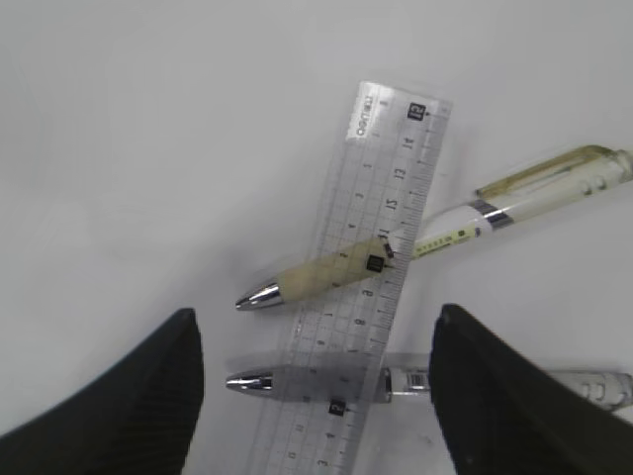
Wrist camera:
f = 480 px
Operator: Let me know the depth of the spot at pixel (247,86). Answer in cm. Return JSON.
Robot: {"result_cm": 16}
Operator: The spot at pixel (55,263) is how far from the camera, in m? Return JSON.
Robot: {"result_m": 0.17}
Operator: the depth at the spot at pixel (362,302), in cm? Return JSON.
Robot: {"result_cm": 16}
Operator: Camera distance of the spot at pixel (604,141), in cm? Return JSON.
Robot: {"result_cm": 16}
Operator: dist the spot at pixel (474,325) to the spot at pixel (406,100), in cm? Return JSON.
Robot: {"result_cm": 8}
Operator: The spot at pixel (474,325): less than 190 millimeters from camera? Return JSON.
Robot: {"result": true}
